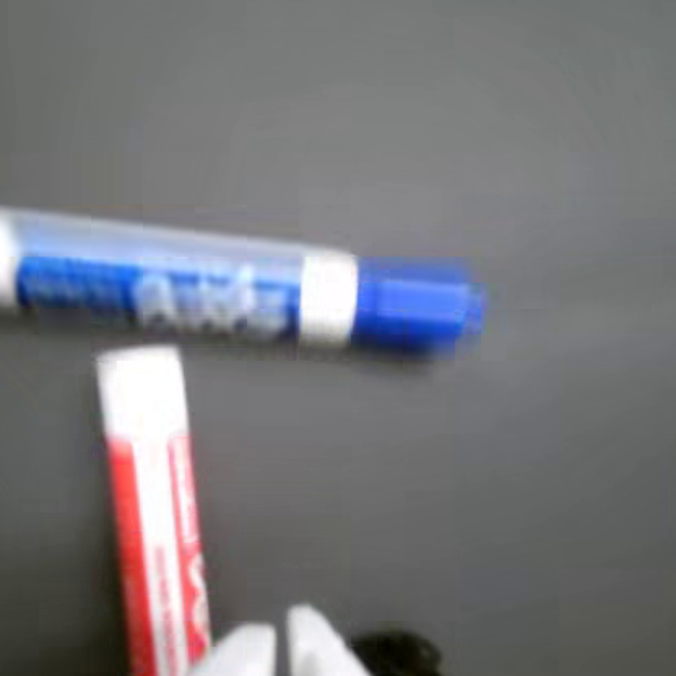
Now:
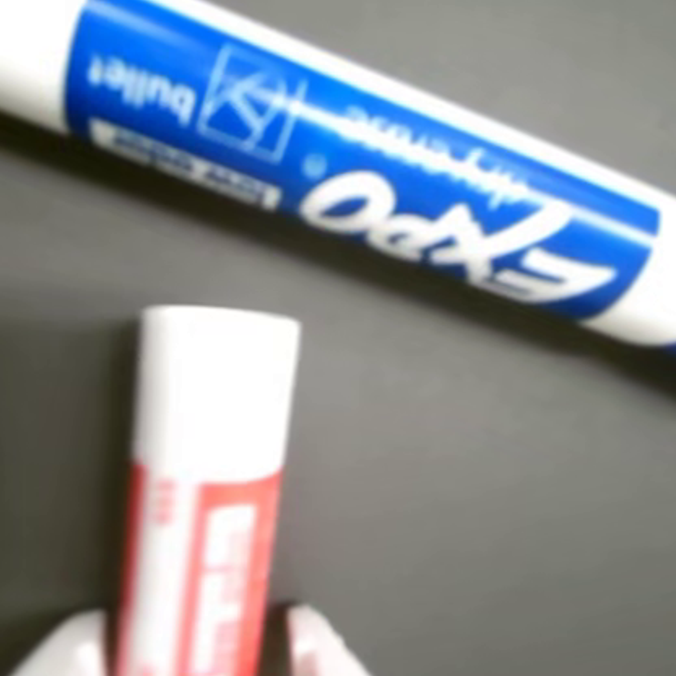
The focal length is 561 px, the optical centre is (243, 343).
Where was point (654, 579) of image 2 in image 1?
[415, 486]
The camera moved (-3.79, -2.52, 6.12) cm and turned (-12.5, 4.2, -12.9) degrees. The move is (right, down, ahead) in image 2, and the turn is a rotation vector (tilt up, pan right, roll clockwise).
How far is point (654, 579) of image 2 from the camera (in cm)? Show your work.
Match in image 1: (415, 486)
Lens distortion: small
With the camera's turn undone = (415, 486) rotated by (12.5, -4.2, 12.9) degrees = (345, 388)
Disparity in x = 345 - 654 = -309 px
Pixels from centre = 345 - 243 = 102 px
Depth = (focal length × move right - pixels from centre × move ahead) / disparity = (561 × (-3.79) - 102 × 6.12) / (-309) = (-2126.19 - 624.24) / (-309) = -2750.43 / (-309) = 8.9 cm
